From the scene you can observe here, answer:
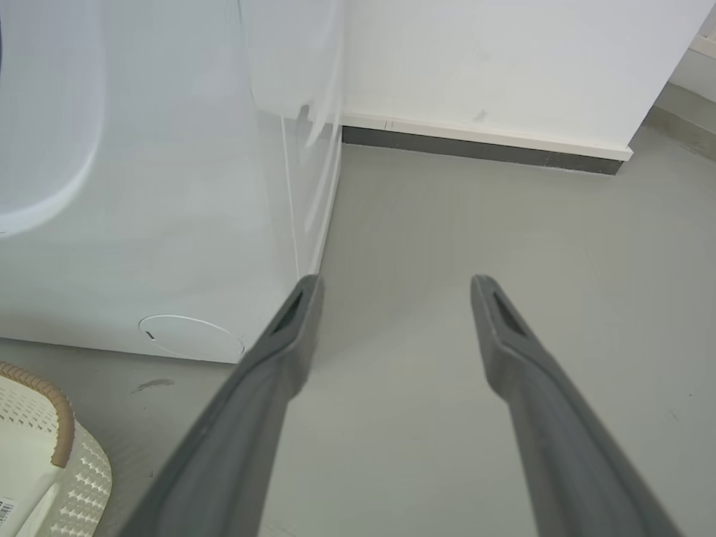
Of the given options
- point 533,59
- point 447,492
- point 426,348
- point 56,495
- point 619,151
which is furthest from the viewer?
point 619,151

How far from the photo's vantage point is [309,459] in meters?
0.446

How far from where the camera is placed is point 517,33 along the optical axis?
674 mm

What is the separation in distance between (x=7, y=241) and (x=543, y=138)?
91.8 cm

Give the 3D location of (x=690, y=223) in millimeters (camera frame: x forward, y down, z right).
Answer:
(761, -103, 759)

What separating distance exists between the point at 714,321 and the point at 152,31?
87.0cm

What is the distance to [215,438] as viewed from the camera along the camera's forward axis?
66mm

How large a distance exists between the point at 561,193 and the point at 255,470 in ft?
2.993

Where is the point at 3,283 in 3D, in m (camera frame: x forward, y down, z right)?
(0.385, 0.015, -0.356)

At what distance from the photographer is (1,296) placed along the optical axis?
0.404 metres

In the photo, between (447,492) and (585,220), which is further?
(585,220)

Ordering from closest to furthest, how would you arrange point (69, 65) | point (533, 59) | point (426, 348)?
point (69, 65)
point (426, 348)
point (533, 59)

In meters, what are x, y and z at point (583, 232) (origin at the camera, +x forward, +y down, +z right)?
(0.726, -0.076, 0.470)

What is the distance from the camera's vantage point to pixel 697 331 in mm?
576

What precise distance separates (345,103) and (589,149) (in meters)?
0.574

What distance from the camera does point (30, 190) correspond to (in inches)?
12.05

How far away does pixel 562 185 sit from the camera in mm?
828

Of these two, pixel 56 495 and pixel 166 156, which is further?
pixel 56 495

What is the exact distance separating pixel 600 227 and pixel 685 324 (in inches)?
9.76

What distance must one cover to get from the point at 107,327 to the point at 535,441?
49.1cm

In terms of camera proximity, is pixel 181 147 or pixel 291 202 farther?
pixel 291 202

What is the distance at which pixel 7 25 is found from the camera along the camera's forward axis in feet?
0.690

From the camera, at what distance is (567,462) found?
58 millimetres
